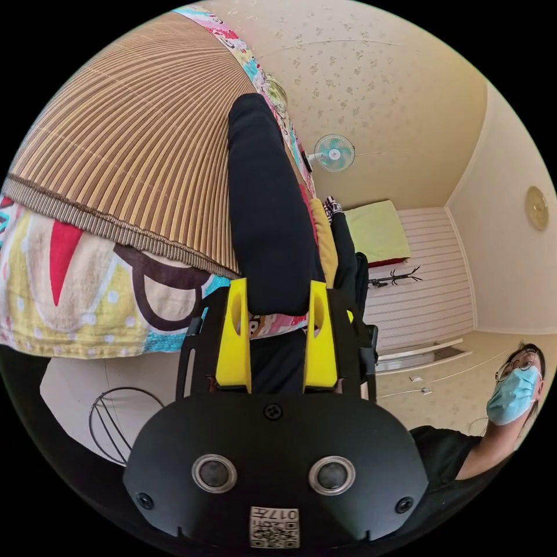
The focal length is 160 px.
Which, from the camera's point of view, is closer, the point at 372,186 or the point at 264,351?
the point at 264,351

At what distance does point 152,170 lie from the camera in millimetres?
98

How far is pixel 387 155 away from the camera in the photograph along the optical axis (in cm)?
124.9

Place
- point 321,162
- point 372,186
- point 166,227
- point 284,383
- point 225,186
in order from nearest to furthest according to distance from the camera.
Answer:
point 166,227 < point 225,186 < point 284,383 < point 321,162 < point 372,186

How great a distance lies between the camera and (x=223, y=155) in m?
0.201

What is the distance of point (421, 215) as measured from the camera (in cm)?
198.5

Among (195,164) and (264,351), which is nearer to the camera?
(195,164)

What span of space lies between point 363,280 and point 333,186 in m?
1.748

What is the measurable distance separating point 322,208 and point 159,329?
502 millimetres

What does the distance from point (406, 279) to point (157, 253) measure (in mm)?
2689

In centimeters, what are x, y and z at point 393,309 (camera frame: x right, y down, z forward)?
(159.9, 36.4, 200.1)

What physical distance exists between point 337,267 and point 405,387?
50.00 inches

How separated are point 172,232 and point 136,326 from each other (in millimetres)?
84

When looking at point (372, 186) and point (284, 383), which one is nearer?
point (284, 383)

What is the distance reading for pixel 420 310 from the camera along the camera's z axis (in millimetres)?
1821

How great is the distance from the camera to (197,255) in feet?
0.484

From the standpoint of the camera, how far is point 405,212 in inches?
82.63

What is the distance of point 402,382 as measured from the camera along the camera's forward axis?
1003 millimetres

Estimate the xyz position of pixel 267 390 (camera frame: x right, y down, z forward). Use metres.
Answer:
(-0.032, 0.252, 0.342)

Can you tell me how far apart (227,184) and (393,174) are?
232.0cm

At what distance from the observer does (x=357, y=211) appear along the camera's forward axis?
6.882 ft

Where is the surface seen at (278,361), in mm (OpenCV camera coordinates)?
(-7, 196, 387)

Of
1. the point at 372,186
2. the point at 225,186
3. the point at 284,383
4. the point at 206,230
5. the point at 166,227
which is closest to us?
the point at 166,227
